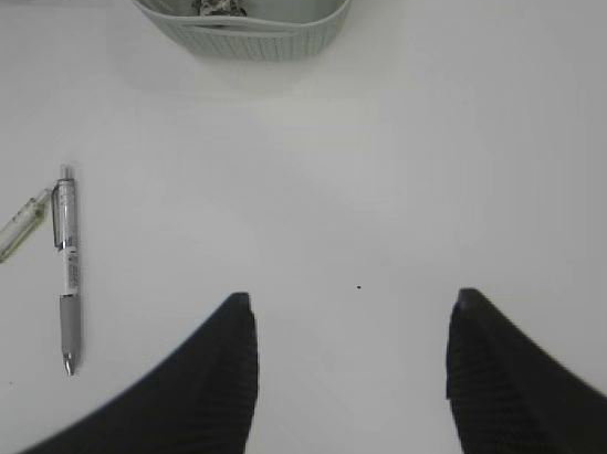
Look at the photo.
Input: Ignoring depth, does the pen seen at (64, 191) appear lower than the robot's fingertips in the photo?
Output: No.
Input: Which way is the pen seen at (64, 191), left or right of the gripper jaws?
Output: I'd say left.
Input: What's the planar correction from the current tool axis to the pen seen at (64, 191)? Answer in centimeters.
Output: You'd move 20.4 centimeters left and 9.1 centimeters down.
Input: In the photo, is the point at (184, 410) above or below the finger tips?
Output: In the photo, the point at (184, 410) is below the finger tips.
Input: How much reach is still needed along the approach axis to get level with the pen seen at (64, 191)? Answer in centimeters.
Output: Something like 26.9 centimeters.
